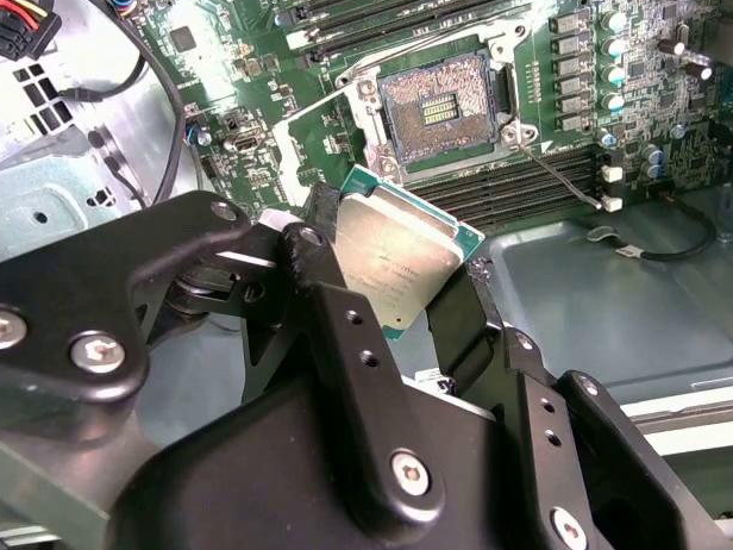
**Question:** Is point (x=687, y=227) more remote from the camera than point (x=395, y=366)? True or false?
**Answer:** True.

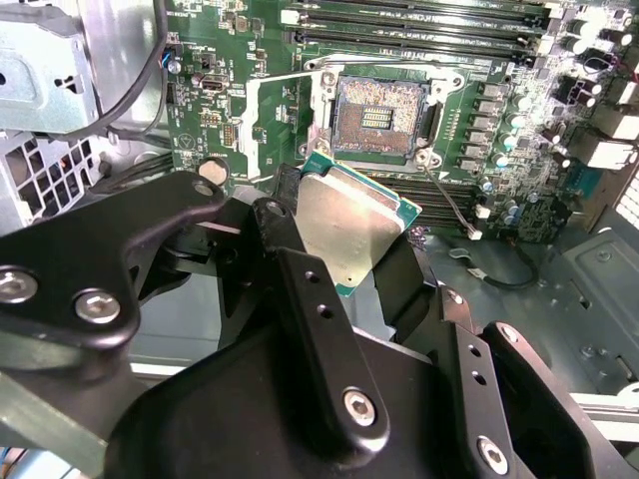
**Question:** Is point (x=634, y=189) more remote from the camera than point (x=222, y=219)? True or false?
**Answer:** True.

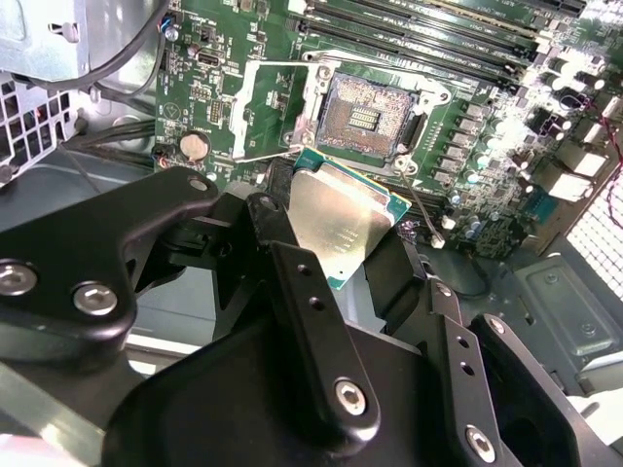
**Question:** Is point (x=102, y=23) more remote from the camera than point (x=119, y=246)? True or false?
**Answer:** True.

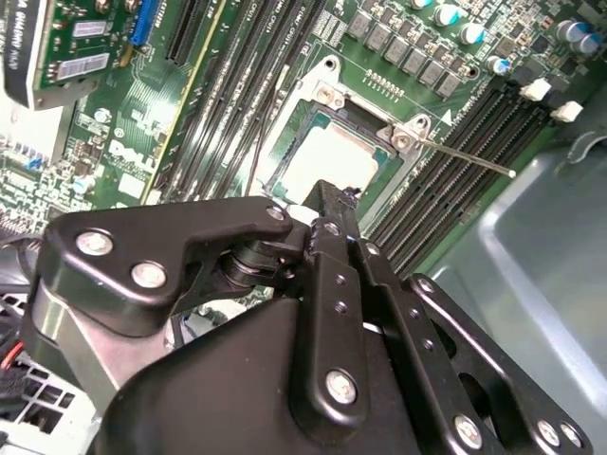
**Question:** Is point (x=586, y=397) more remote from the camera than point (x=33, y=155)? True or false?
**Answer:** False.

